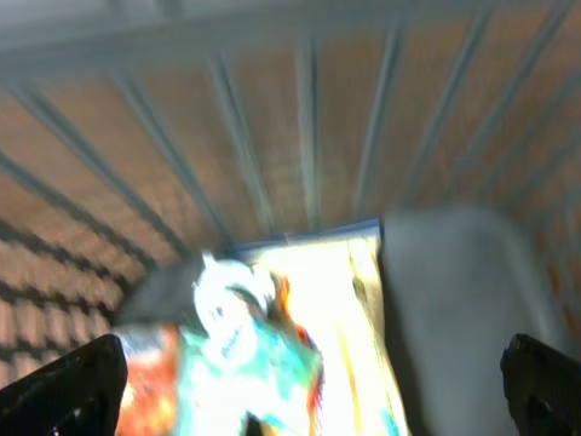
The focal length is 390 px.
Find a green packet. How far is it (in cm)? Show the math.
Pixel: (263, 388)
Opposite edges: (179, 378), (317, 376)
Size in pixels = √((317 − 179)² + (378 − 376)²) = 138 px
Physical size ≈ 10.1 cm
Distance from the camera = focal length × physical size / size in pixels = 390 × 10.1 / 138 = 28.5 cm
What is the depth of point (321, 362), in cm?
27.5
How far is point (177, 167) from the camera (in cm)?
19.8
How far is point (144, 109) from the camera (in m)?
0.154
